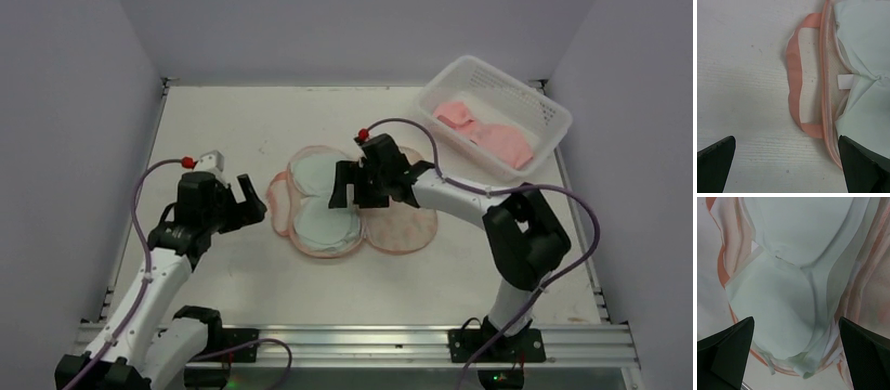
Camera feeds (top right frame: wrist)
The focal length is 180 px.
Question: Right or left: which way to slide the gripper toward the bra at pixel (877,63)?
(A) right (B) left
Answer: A

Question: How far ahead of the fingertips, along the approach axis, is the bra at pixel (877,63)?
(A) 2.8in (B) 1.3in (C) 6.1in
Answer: C

